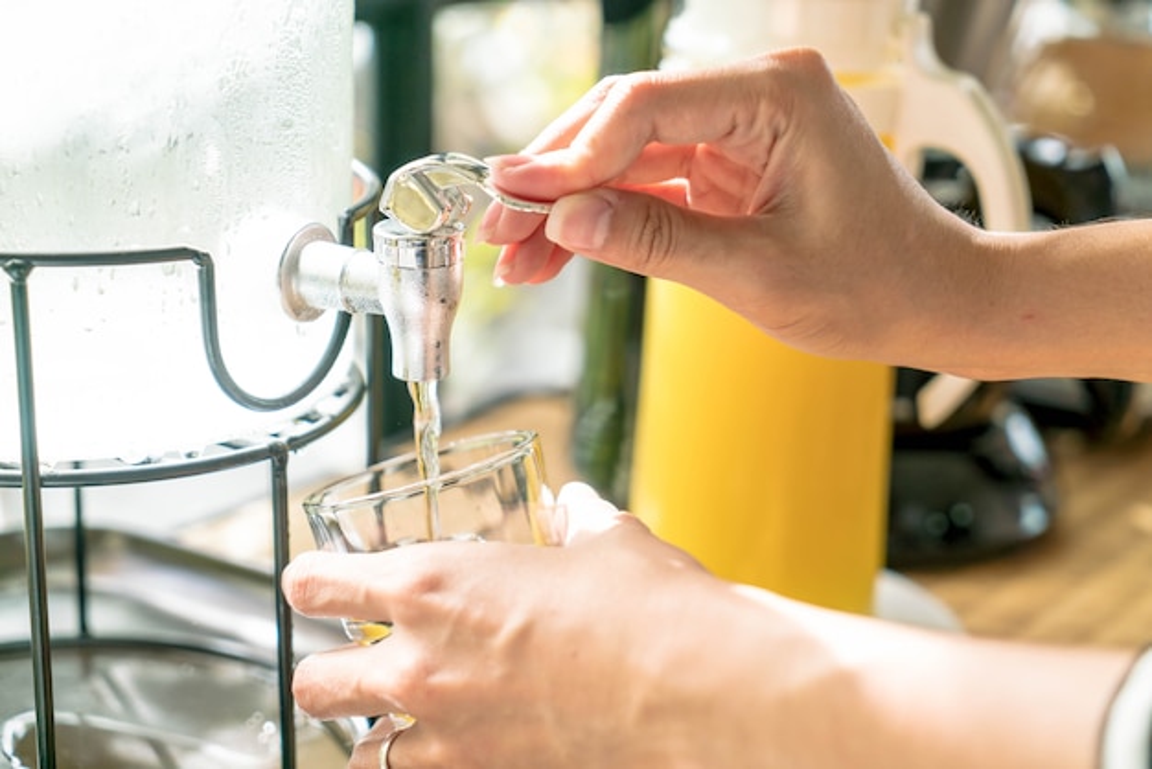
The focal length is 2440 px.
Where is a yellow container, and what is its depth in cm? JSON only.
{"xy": [762, 453], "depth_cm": 106.5}
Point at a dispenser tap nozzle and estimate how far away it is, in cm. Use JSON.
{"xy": [400, 262], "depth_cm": 76.2}
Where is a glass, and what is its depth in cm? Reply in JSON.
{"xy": [438, 505], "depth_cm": 76.9}
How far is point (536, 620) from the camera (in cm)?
72.6
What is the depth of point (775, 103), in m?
0.812
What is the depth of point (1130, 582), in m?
1.209
